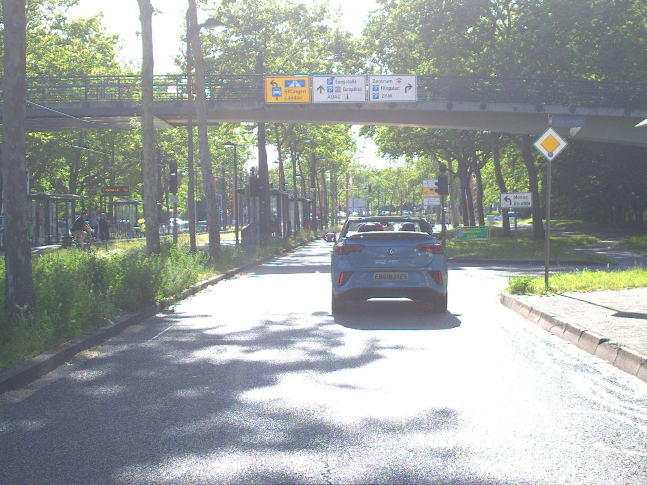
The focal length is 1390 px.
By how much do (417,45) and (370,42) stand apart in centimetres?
263

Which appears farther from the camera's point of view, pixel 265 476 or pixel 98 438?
pixel 98 438

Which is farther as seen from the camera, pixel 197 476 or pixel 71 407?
pixel 71 407

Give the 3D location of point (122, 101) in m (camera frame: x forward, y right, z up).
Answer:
(50.66, -7.35, 5.11)

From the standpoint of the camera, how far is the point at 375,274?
19.9m

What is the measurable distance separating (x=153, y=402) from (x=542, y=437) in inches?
133

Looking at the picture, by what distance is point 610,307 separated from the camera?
19.1m

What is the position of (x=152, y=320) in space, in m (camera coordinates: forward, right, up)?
(19.33, -2.38, -1.08)

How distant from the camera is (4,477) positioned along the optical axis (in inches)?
314

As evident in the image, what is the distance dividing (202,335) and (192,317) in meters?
3.19

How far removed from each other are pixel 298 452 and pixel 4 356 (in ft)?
16.6

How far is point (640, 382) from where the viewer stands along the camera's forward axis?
1249cm

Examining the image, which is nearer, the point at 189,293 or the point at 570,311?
the point at 570,311

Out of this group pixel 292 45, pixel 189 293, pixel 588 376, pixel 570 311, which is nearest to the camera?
pixel 588 376

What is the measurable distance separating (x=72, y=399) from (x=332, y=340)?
18.6ft

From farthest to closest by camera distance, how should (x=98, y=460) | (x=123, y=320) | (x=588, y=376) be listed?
(x=123, y=320) > (x=588, y=376) > (x=98, y=460)

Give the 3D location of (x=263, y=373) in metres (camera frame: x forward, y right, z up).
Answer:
(13.16, -0.57, -1.23)

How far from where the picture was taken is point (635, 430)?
968 cm

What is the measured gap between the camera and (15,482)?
7856mm

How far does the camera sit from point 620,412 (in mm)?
10671

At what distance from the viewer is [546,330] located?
18231mm

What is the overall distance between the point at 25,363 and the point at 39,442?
11.9ft

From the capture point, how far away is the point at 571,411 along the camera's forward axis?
417 inches
